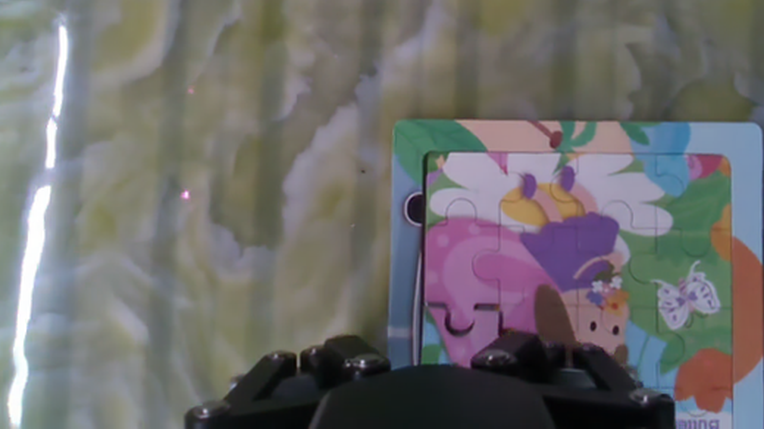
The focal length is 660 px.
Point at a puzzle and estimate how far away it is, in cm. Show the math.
Pixel: (586, 222)
Opposite edges: (392, 271), (742, 275)
Size in pixels = sqrt((742 - 392)**2 + (275 - 271)**2) = 350 px
True size ~ 13.8 cm
Depth = focal length * true size / size in pixels = 660 * 13.8 / 350 = 26.0 cm
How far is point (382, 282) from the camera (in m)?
0.27
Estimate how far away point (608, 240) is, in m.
0.26
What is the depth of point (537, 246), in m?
0.26
